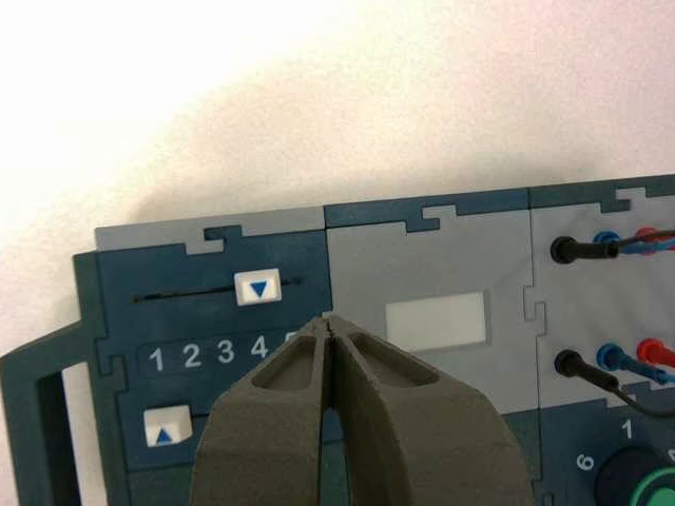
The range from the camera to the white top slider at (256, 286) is 192 millimetres.
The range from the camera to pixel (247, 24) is 273 millimetres.
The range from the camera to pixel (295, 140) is 284 millimetres.
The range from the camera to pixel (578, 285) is 232 millimetres.
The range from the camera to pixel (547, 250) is 228 millimetres.
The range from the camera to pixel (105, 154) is 260 millimetres.
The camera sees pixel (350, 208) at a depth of 206 millimetres.
